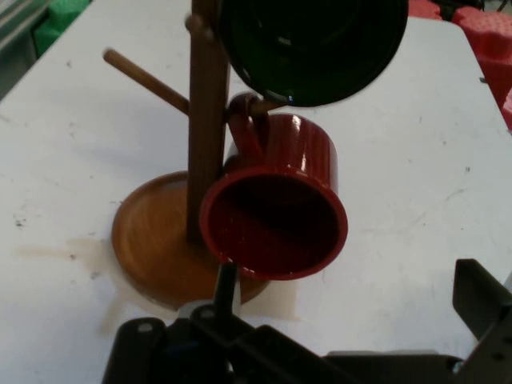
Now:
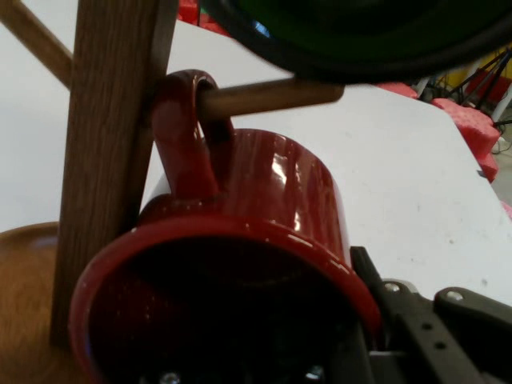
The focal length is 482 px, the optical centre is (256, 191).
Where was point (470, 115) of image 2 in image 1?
[491, 19]
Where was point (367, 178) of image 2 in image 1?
[380, 103]
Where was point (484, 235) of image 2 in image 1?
[475, 134]
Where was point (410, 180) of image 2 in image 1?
[417, 98]
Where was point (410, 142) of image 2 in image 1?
[420, 63]
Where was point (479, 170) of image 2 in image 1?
[482, 77]
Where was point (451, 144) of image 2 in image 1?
[459, 57]
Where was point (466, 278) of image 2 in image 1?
[453, 168]
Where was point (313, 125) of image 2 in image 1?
hidden
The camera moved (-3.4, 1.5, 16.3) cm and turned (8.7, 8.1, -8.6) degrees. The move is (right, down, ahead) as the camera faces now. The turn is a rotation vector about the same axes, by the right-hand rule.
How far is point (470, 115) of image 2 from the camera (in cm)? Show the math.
Same point in image 1: (491, 19)
Lens distortion: small
Without the rotation = (491, 19) rotated by (-8.7, -8.1, 8.6) degrees = (421, 133)
Shift in x = 421 - 470 = -49 px
Pixels from centre = 421 - 256 = 165 px
Depth = (focal length * move right - pixels from centre * move ahead) / shift = (482 * (-3.4) - 165 * 16.3) / (-49) = (-1638.8 - 2689.5) / (-49) = -4328.3 / (-49) = 88.3 cm
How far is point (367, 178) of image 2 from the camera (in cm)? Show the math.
Same point in image 1: (380, 103)
Lens distortion: small
Without the rotation = (380, 103) rotated by (-8.7, -8.1, 8.6) degrees = (314, 192)
Shift in x = 314 - 367 = -53 px
Pixels from centre = 314 - 256 = 58 px
Depth = (focal length * move right - pixels from centre * move ahead) / shift = (482 * (-3.4) - 58 * 16.3) / (-53) = (-1638.8 - 945.4) / (-53) = -2584.2 / (-53) = 48.8 cm
